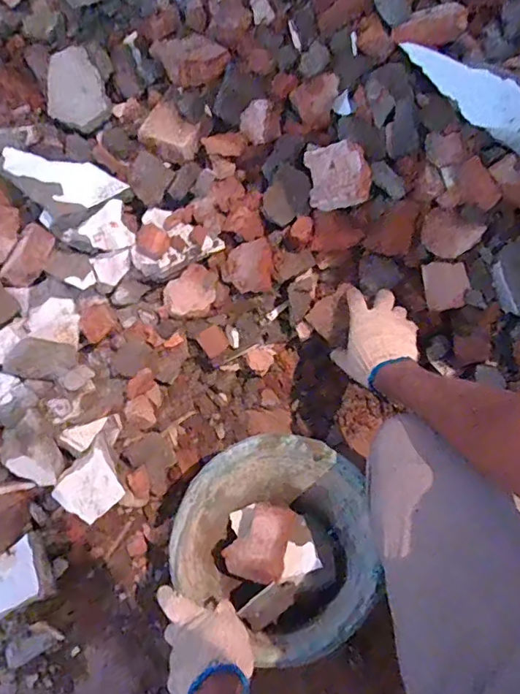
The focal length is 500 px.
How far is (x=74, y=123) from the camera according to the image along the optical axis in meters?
0.798

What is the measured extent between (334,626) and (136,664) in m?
0.305

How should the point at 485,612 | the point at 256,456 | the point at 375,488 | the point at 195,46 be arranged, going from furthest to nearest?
the point at 195,46 → the point at 256,456 → the point at 375,488 → the point at 485,612

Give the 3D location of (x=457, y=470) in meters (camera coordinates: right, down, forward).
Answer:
(0.199, 0.124, 0.507)

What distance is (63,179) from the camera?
0.762 m

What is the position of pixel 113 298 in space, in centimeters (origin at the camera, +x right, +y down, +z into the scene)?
(-23.5, -7.8, 80.9)

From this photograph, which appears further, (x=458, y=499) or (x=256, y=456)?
(x=256, y=456)

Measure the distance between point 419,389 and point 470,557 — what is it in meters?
0.171

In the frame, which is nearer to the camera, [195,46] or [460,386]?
[460,386]

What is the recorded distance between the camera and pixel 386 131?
30.36 inches

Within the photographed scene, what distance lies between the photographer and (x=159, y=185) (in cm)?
80.3

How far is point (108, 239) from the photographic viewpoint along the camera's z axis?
2.527ft

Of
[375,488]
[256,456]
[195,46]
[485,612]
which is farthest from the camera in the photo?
[195,46]

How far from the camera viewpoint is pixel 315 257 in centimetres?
79.4

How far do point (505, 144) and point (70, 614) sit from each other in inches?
37.05

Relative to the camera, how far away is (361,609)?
579mm

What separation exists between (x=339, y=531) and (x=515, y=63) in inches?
29.50

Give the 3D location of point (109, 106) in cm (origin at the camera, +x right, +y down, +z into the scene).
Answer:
(-23.7, -37.9, 79.3)

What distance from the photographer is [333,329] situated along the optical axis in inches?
30.91

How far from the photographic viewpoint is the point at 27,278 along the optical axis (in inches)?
31.07

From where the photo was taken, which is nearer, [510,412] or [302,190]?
[510,412]

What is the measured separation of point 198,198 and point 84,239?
18.7 cm

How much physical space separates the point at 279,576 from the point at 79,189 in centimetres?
63.0
